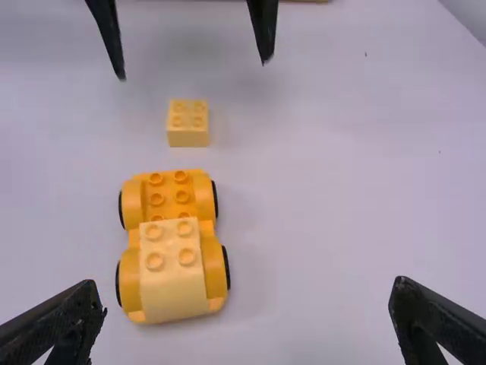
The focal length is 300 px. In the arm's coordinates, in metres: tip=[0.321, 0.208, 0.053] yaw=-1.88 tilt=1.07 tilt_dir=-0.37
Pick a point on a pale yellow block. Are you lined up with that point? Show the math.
Pale yellow block: pixel (172, 287)
Where the gripper would land if it went straight down: (228, 339)
Offset right in the picture: about -0.030 m
Offset up in the picture: about 0.018 m
Picture right, in the arm's axes = (cos(yaw), sin(yaw)) = (cos(-1.88), sin(-1.88)) = (-0.304, -0.953)
Picture up, in the arm's axes = (-sin(yaw), cos(yaw)) = (0.953, -0.304)
Move = offset right * picture right + offset up * picture up = -0.030 * (-0.304, -0.953) + 0.018 * (0.953, -0.304) = (0.026, 0.023) m
Goal = tip + move = (0.321, 0.208) + (0.026, 0.023) = (0.347, 0.231) m
Distance to move = sqrt(0.026^2 + 0.023^2) = 0.035 m
Lined up (within 0.02 m)? 0.035 >= 0.02, so no
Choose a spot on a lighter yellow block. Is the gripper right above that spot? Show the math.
Lighter yellow block: pixel (187, 117)
Where the gripper would land if it went straight down: (228, 339)
Offset right in the picture: about -0.038 m
Offset up in the picture: about 0.156 m
Picture right, in the arm's axes = (cos(yaw), sin(yaw)) = (cos(-1.88), sin(-1.88)) = (-0.304, -0.953)
Picture up, in the arm's axes = (-sin(yaw), cos(yaw)) = (0.953, -0.304)
Move = offset right * picture right + offset up * picture up = -0.038 * (-0.304, -0.953) + 0.156 * (0.953, -0.304) = (0.160, -0.011) m
Goal = tip + move = (0.321, 0.208) + (0.160, -0.011) = (0.481, 0.197) m
Distance to move = sqrt(0.160^2 + (-0.011)^2) = 0.160 m
Lined up (within 0.02 m)? 0.160 >= 0.02, so no
